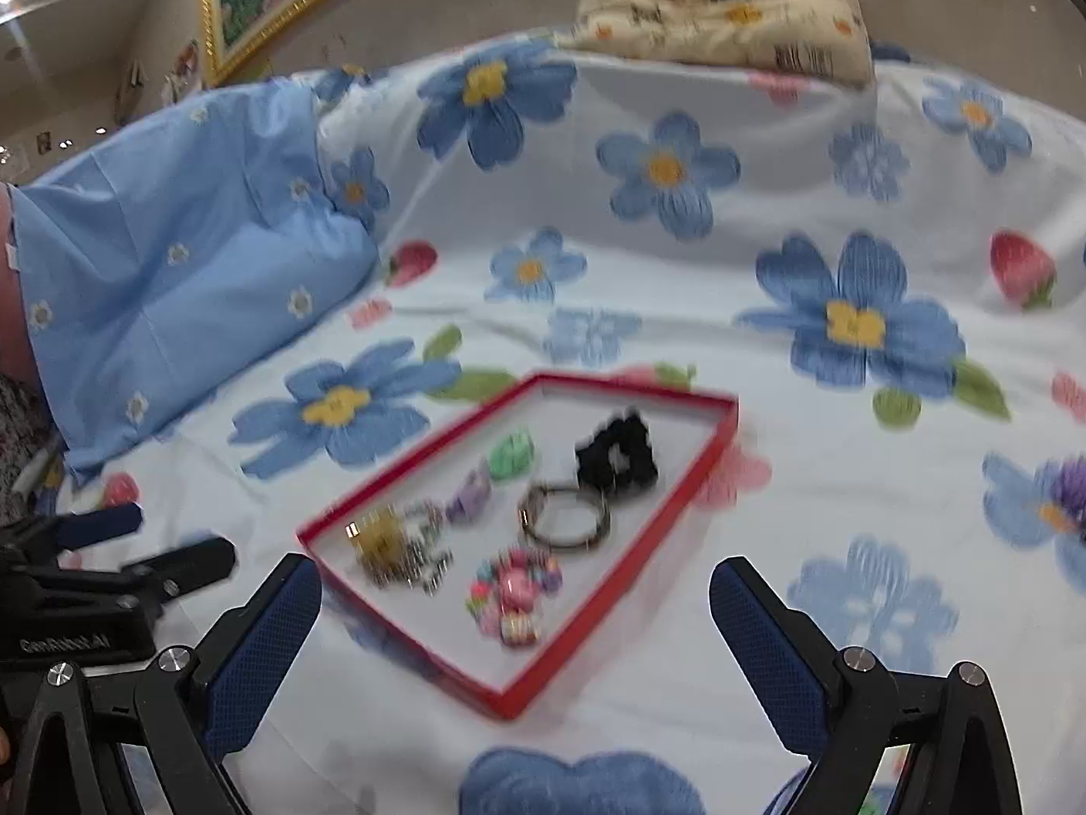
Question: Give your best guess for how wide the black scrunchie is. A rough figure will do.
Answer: 2in

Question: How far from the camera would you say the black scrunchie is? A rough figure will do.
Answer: 13in

